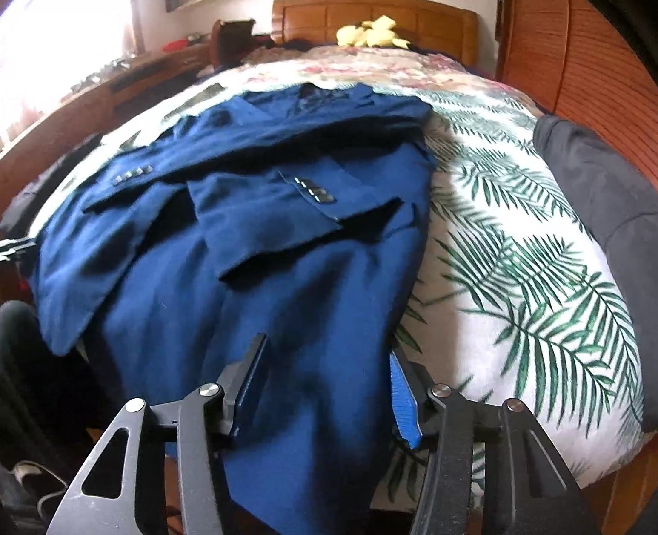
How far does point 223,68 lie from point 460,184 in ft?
4.815

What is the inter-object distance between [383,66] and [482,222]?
122.4 centimetres

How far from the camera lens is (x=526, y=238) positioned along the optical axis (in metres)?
0.188

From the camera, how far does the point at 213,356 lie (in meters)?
0.125

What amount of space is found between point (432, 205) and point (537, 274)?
0.371 ft

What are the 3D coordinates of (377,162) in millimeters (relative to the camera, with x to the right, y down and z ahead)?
(51, -109, 256)

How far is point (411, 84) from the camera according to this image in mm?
612

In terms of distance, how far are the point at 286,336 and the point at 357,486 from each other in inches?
3.12

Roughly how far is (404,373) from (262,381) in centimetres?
5.4

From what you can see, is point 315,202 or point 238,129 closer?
point 315,202

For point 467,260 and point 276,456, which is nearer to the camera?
point 276,456

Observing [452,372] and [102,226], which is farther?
[102,226]

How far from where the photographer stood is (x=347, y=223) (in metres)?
0.174

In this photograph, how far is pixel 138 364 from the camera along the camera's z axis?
4.64 inches

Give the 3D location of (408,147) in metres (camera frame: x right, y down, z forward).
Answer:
(0.092, -0.139, 0.270)

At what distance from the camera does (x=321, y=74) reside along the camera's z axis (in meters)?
0.739

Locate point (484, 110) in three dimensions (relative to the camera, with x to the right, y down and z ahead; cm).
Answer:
(35.2, -35.5, 43.3)

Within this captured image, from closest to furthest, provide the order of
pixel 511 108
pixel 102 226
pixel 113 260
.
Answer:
1. pixel 113 260
2. pixel 102 226
3. pixel 511 108

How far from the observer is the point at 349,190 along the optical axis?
20.8 centimetres

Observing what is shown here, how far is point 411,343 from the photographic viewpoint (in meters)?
0.132

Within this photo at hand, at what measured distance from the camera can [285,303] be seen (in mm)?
134

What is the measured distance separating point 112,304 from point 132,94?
1579 millimetres

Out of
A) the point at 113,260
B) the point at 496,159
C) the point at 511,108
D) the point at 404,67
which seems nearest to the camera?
the point at 113,260
